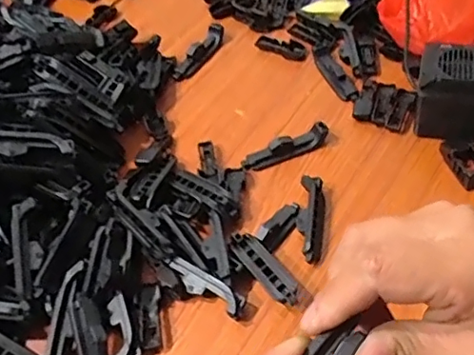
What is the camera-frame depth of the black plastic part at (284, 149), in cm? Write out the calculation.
Edge pixels: (241, 165), (329, 131)
True size across the view ≈ 7.8 cm
Size in the image = √((329 - 241)² + (165 - 131)²) = 94 px
Focal length ≈ 550 px
Distance = focal length · true size / size in the image = 550 · 7.8 / 94 = 45.6 cm
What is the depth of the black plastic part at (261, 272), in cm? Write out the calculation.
Edge pixels: (233, 235), (297, 301)
True size across the view ≈ 6.5 cm
Size in the image = √((297 - 233)² + (301 - 235)²) = 92 px
Distance = focal length · true size / size in the image = 550 · 6.5 / 92 = 38.9 cm
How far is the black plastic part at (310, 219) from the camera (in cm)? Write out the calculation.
Edge pixels: (316, 177), (308, 263)
True size across the view ≈ 6.5 cm
Size in the image = √((316 - 308)² + (263 - 177)²) = 86 px
Distance = focal length · true size / size in the image = 550 · 6.5 / 86 = 41.6 cm
